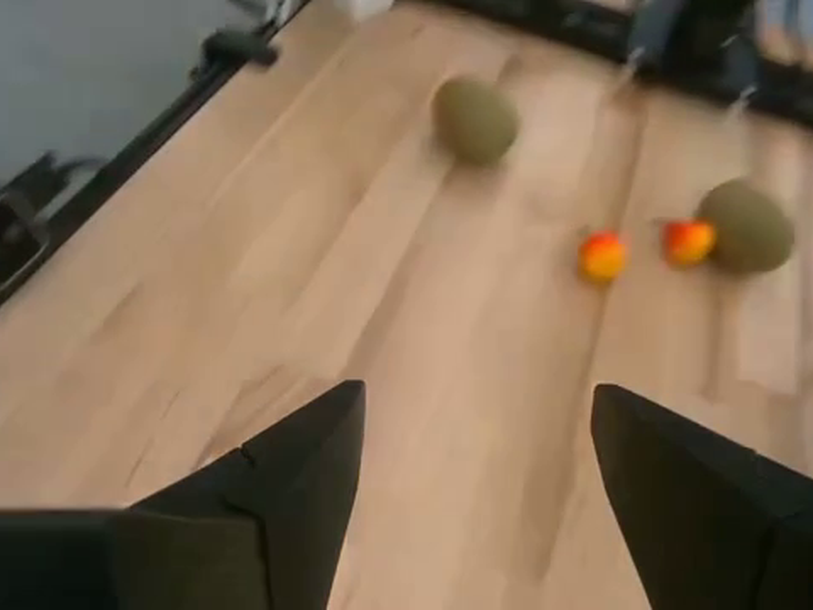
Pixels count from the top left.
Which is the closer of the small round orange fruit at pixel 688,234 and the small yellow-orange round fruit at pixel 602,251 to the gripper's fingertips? the small yellow-orange round fruit
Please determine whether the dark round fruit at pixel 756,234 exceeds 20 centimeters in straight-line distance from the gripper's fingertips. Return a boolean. true
